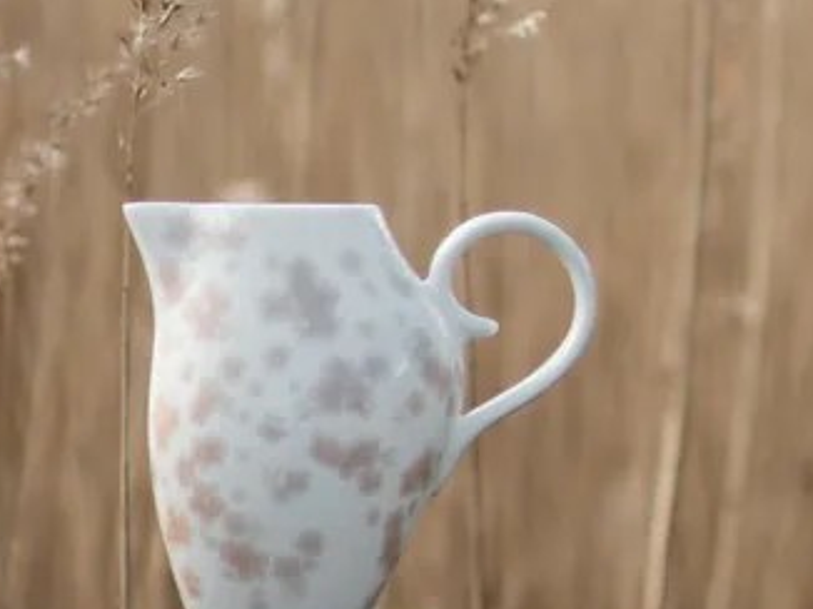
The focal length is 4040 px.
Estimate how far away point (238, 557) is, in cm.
103.1
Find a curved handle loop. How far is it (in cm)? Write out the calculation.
Position in the image: (487, 325)
Opposite edges: (447, 470), (524, 215)
Apparent span = sqrt((524 - 447)^2 + (470 - 215)^2) = 266 px
Actual span: about 7.2 cm
Distance from the camera = focal length * actual span / apparent span = 4040 * 7.2 / 266 = 109.4 cm
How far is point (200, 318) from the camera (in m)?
1.036
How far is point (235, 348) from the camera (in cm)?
102.7
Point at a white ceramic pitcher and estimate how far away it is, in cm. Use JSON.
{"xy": [310, 403], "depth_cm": 102.2}
